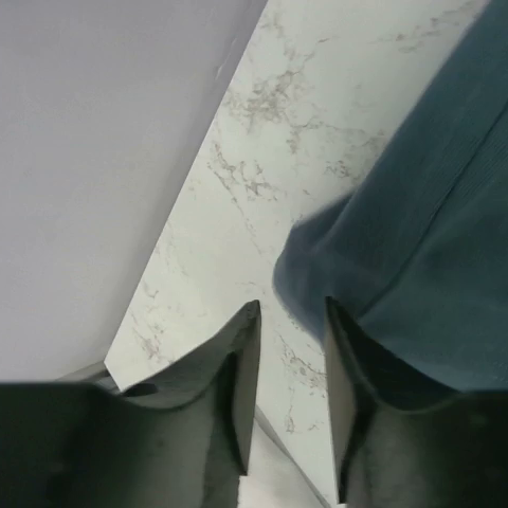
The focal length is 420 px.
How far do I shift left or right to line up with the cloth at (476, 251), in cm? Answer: right by 6.2 centimetres
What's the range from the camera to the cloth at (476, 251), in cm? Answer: 13.9 centimetres
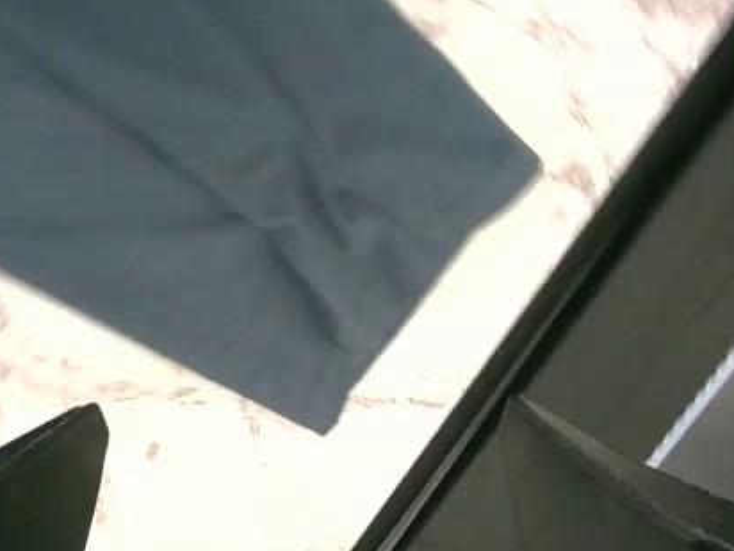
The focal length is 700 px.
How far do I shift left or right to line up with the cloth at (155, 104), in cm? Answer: left by 6.3 centimetres
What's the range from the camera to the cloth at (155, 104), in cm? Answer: 30.4 centimetres
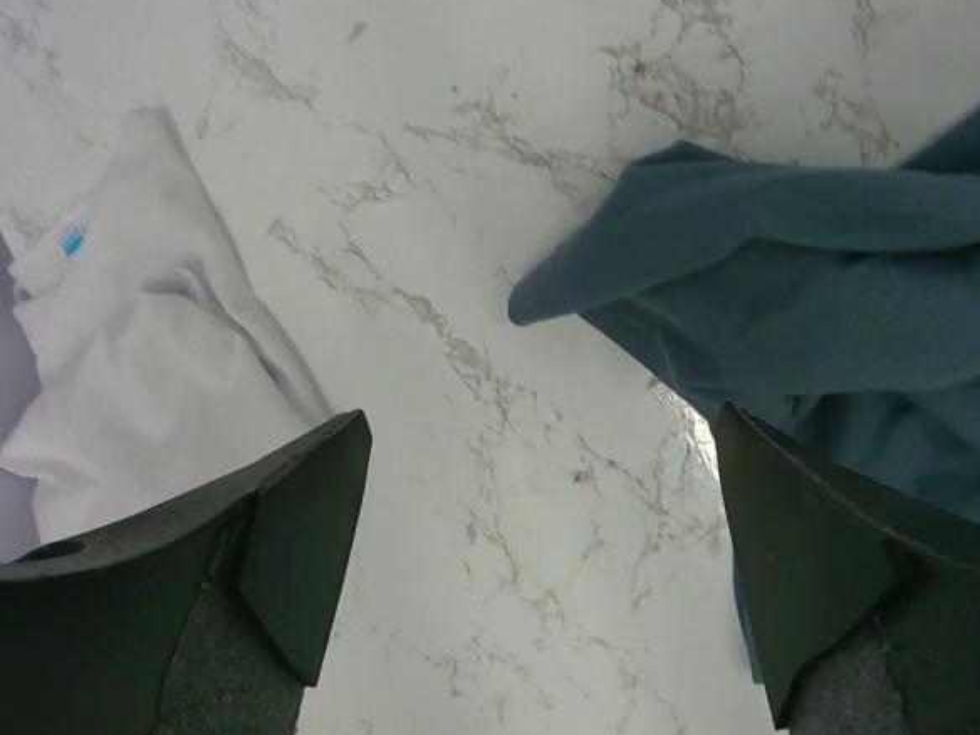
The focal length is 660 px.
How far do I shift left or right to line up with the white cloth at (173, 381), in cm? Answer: left by 20.3 centimetres
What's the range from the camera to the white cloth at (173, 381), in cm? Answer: 36.0 centimetres
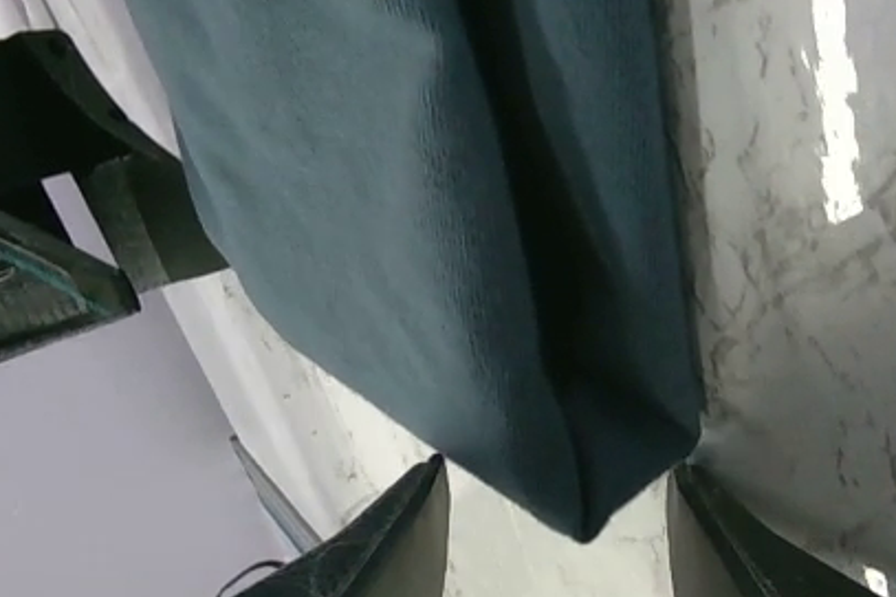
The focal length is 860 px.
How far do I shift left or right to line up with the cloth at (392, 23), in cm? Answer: left by 2.0 centimetres
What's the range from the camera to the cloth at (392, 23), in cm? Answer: 11.0 centimetres
